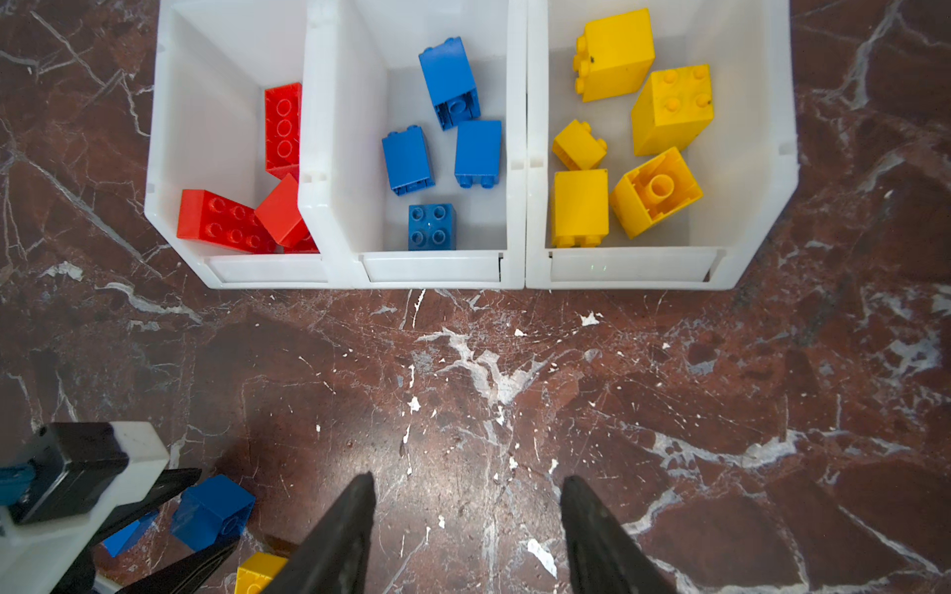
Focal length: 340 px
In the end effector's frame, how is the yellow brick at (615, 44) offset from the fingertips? 10.0 cm right, 12.7 cm up, 19.5 cm forward
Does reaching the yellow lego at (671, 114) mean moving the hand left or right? right
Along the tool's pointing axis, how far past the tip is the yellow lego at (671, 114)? about 15.6 cm
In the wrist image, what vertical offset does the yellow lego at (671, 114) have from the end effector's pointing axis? 9.0 cm up
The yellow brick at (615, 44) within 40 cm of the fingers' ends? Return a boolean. true
